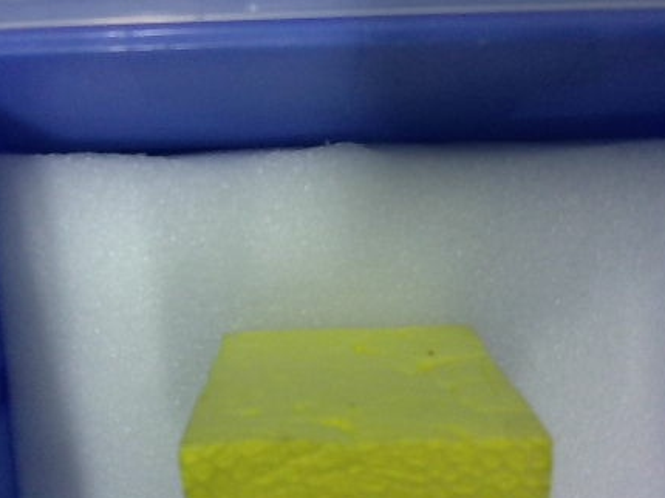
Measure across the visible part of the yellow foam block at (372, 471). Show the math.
Actual span ≈ 5.8 cm
Endpoints: (181, 471), (551, 471)
Span in pixels = 551 - 181 = 370 px
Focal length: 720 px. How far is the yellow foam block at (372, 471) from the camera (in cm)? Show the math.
Depth = focal length × actual span / span in pixels = 720 × 5.8 / 370 = 11.3 cm
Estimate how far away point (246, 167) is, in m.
0.169
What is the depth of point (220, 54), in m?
0.135
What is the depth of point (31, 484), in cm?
18.0
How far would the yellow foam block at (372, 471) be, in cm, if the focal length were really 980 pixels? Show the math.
Depth = focal length × actual span / span in pixels = 980 × 5.8 / 370 = 15.4 cm
